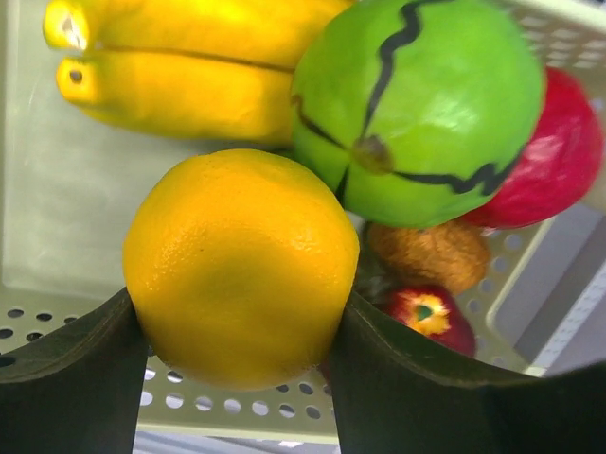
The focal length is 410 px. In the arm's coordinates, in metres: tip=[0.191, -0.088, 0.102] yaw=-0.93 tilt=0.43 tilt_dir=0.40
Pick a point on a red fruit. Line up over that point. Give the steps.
Red fruit: pixel (551, 179)
Going straight down, the gripper lands at: (238, 283)
Offset right in the picture ≈ 0.129 m
Offset up in the picture ≈ 0.030 m
Picture right, in the arm's axes = (cos(yaw), sin(yaw)) = (cos(-0.93), sin(-0.93)) = (0.598, -0.802)
Picture up, in the arm's axes = (-sin(yaw), cos(yaw)) = (0.802, 0.598)
Move = offset right × picture right + offset up × picture up = 0.129 × (0.598, -0.802) + 0.030 × (0.802, 0.598) = (0.101, -0.086) m
Goal = tip + move = (0.191, -0.088) + (0.101, -0.086) = (0.292, -0.174) m
Distance to move = √(0.101² + (-0.086)²) = 0.133 m
Lined up before the move (within 0.02 m)? 0.133 ≥ 0.02, so no
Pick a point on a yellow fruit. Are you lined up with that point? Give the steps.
Yellow fruit: pixel (241, 246)
Going straight down, the gripper lands at: (238, 283)
Offset right in the picture ≈ -0.003 m
Offset up in the picture ≈ 0.035 m
Picture right, in the arm's axes = (cos(yaw), sin(yaw)) = (cos(-0.93), sin(-0.93)) = (0.598, -0.802)
Picture up, in the arm's axes = (-sin(yaw), cos(yaw)) = (0.802, 0.598)
Move = offset right × picture right + offset up × picture up = -0.003 × (0.598, -0.802) + 0.035 × (0.802, 0.598) = (0.026, 0.023) m
Goal = tip + move = (0.191, -0.088) + (0.026, 0.023) = (0.217, -0.065) m
Distance to move = √(0.026² + 0.023²) = 0.035 m
Lined up (within 0.02 m)? 0.035 ≥ 0.02, so no
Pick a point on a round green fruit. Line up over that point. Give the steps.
Round green fruit: pixel (418, 92)
Going straight down, the gripper lands at: (238, 283)
Offset right in the picture ≈ 0.045 m
Offset up in the picture ≈ 0.069 m
Picture right, in the arm's axes = (cos(yaw), sin(yaw)) = (cos(-0.93), sin(-0.93)) = (0.598, -0.802)
Picture up, in the arm's axes = (-sin(yaw), cos(yaw)) = (0.802, 0.598)
Move = offset right × picture right + offset up × picture up = 0.045 × (0.598, -0.802) + 0.069 × (0.802, 0.598) = (0.082, 0.005) m
Goal = tip + move = (0.191, -0.088) + (0.082, 0.005) = (0.273, -0.083) m
Distance to move = √(0.082² + 0.005²) = 0.082 m
Lined up before the move (within 0.02 m)? 0.082 ≥ 0.02, so no
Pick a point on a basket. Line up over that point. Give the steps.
Basket: pixel (18, 270)
Going straight down, the gripper lands at: (238, 283)
Offset right in the picture ≈ -0.116 m
Offset up in the picture ≈ -0.038 m, after correcting for the viewing angle (in raw pixels, the point is above the landing spot)
Picture right, in the arm's axes = (cos(yaw), sin(yaw)) = (cos(-0.93), sin(-0.93)) = (0.598, -0.802)
Picture up, in the arm's axes = (-sin(yaw), cos(yaw)) = (0.802, 0.598)
Move = offset right × picture right + offset up × picture up = -0.116 × (0.598, -0.802) + (-0.038) × (0.802, 0.598) = (-0.100, 0.070) m
Goal = tip + move = (0.191, -0.088) + (-0.100, 0.070) = (0.091, -0.018) m
Distance to move = √((-0.100)² + 0.070²) = 0.122 m
Lined up before the move (within 0.02 m)? 0.122 ≥ 0.02, so no
